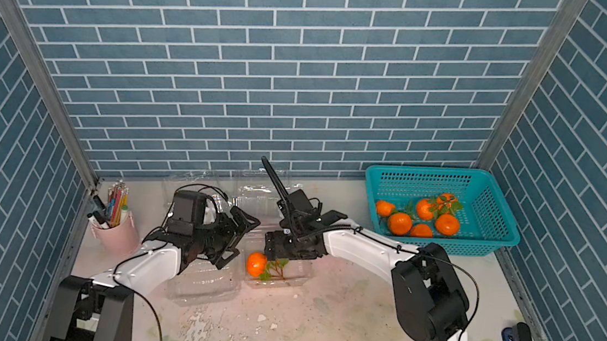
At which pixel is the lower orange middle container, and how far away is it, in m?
(447, 198), 1.104 m
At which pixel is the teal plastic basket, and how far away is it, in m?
(486, 226), 1.084 m
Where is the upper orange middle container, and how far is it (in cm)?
(424, 206), 109.6 cm
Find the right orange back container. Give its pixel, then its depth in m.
(446, 224), 1.079 m
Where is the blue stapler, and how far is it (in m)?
(517, 338), 0.875 m
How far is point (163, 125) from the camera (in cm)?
111.7
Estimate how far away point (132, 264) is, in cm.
58.8
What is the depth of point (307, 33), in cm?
92.3
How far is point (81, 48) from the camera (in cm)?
95.4
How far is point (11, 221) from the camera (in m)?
0.876
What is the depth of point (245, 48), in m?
0.945
